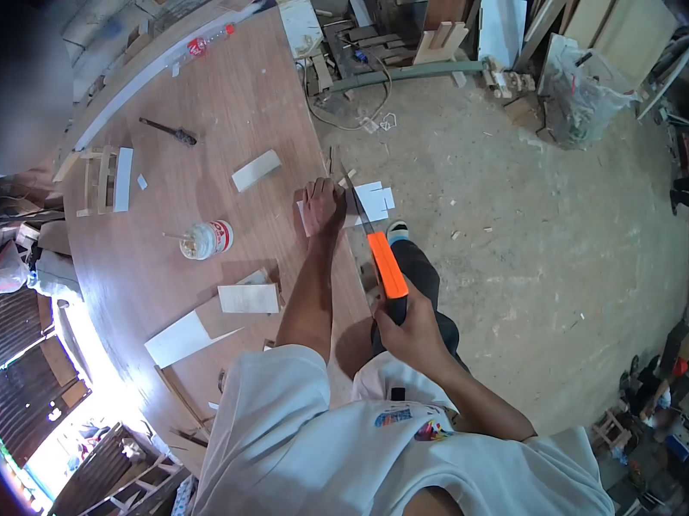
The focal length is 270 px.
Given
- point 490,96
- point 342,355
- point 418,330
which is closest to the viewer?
point 418,330

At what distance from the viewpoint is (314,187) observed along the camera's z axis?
20.94 inches

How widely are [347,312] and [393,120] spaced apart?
3.448 feet

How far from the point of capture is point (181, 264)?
25.22 inches

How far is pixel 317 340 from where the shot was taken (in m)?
0.328

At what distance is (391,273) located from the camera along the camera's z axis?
29.6 centimetres

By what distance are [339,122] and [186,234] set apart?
1.035 m

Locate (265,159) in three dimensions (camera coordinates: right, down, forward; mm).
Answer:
(-182, -224, 557)

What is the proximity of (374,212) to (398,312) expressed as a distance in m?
0.305

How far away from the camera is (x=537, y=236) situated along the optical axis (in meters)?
1.263

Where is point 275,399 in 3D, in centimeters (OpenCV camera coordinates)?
(-6.6, 12.9, 21.4)

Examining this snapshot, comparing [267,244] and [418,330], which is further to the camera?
[267,244]

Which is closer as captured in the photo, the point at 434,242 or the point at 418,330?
the point at 418,330

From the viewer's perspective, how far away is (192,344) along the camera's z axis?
0.653 meters

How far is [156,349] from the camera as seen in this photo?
699 millimetres

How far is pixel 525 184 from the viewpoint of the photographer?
1217 mm

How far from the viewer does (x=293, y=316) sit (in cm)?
35.8

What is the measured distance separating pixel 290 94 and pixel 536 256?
153.8 centimetres

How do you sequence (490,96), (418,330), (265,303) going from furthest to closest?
1. (490,96)
2. (265,303)
3. (418,330)

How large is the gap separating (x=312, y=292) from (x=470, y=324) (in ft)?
4.262

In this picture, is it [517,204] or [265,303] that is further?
[517,204]

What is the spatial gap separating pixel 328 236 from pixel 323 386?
30.4 centimetres

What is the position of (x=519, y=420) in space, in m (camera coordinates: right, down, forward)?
(0.254, 0.240, 0.272)
